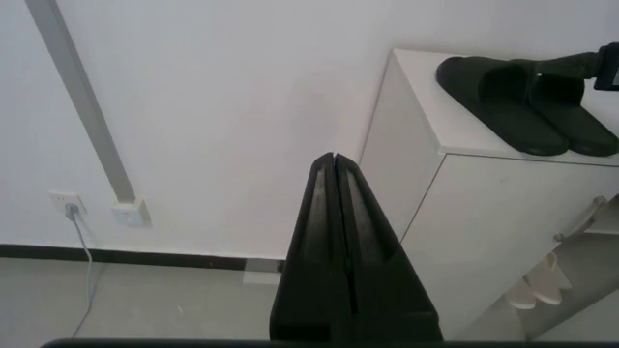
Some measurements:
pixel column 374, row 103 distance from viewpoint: 0.510m.
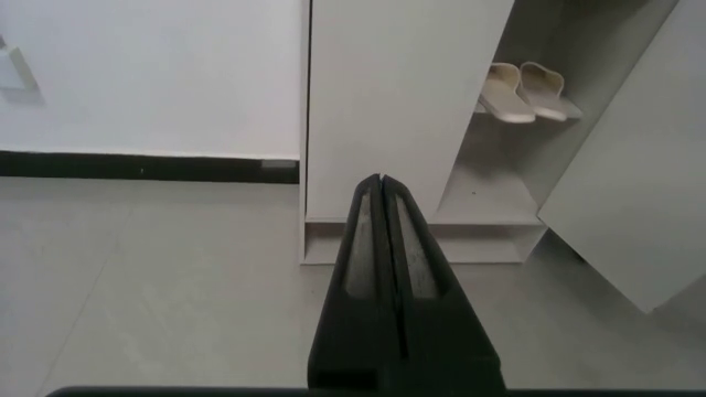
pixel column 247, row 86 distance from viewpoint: 0.625m.
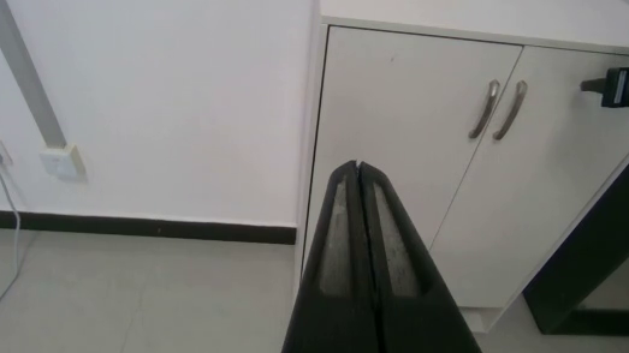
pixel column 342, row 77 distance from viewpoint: 0.415m.
